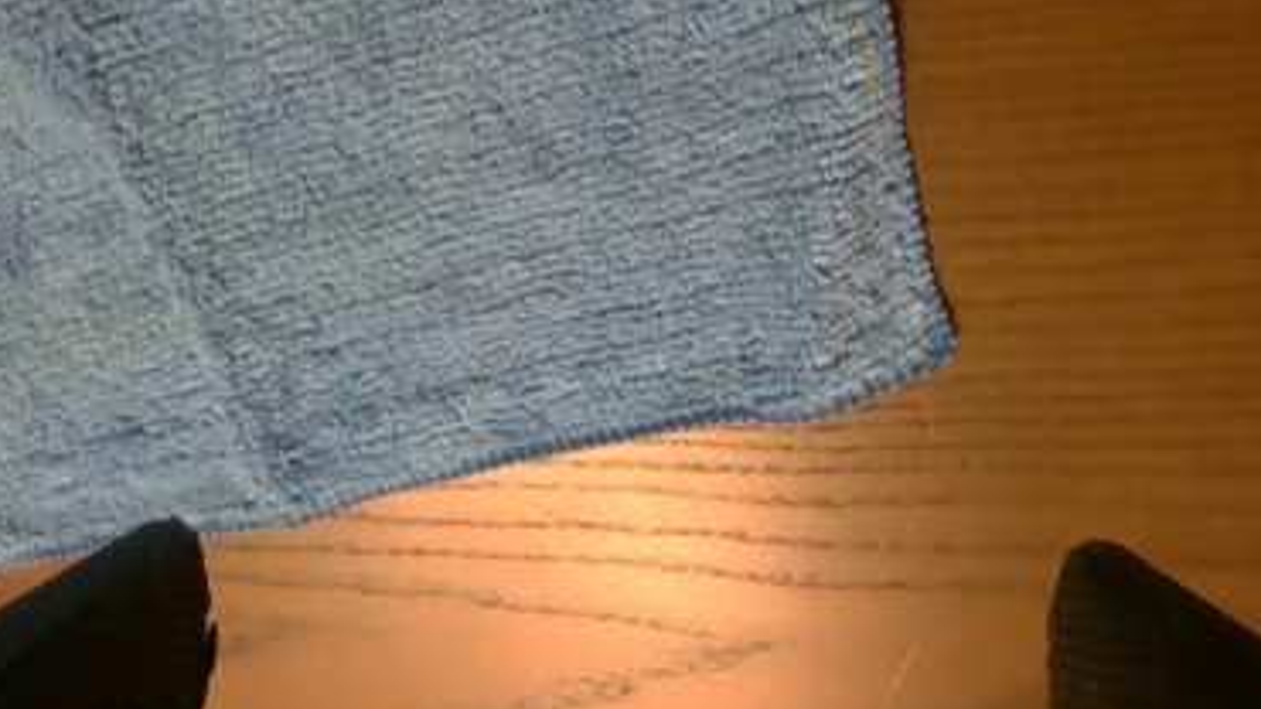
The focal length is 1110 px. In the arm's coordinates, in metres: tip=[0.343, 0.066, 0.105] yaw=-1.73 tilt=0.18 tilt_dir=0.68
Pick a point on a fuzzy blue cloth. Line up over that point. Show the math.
Fuzzy blue cloth: pixel (219, 76)
Going straight down, the gripper lands at: (713, 214)
Gap right in the picture ≈ -0.096 m
Gap up in the picture ≈ 0.023 m
Picture right, in the arm's axes = (cos(yaw), sin(yaw)) = (cos(-1.73), sin(-1.73)) = (-0.159, -0.987)
Picture up, in the arm's axes = (-sin(yaw), cos(yaw)) = (0.987, -0.159)
Move = gap right × picture right + gap up × picture up = -0.096 × (-0.159, -0.987) + 0.023 × (0.987, -0.159) = (0.038, 0.091) m
Target = tip + move = (0.343, 0.066) + (0.038, 0.091) = (0.381, 0.157) m
Distance to move = √(0.038² + 0.091²) = 0.099 m
Lined up to begin with (within 0.02 m)? 0.099 ≥ 0.02, so no
